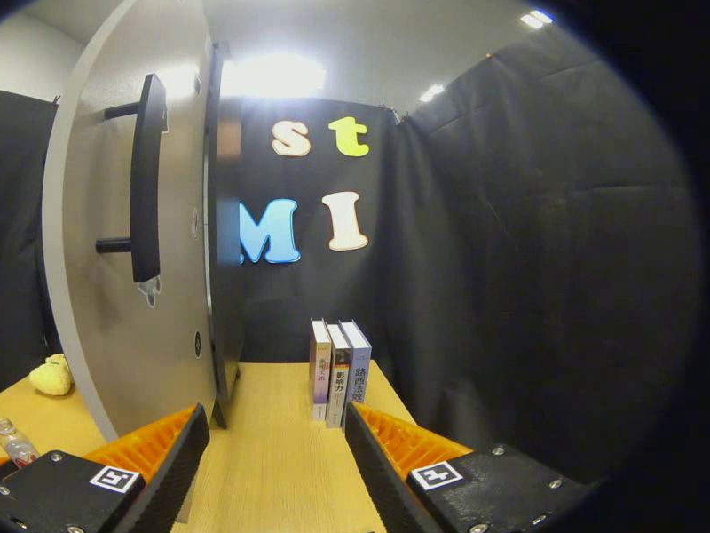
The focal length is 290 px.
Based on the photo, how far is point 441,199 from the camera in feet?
3.639

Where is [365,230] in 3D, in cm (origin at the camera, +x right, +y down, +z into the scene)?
(5.0, -18.0, 126.7)

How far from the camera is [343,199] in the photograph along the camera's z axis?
1252 mm

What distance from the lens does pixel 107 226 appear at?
0.123 meters

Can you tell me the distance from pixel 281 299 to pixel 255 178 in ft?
2.000

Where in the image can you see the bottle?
(11,441)

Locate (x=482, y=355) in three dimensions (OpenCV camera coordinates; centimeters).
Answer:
(43.6, 31.0, 82.8)

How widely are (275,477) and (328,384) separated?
25.0cm

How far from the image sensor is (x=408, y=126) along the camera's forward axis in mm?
1320

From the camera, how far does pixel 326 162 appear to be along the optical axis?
1.249 meters

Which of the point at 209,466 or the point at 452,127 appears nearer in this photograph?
the point at 209,466

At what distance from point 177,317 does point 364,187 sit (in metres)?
1.157

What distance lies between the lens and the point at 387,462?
0.281 ft

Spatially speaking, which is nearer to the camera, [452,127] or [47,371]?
[47,371]

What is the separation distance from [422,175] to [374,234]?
15.21 inches

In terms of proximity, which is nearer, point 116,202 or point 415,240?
point 116,202

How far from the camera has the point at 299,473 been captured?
0.390 meters

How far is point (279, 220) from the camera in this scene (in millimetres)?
1149
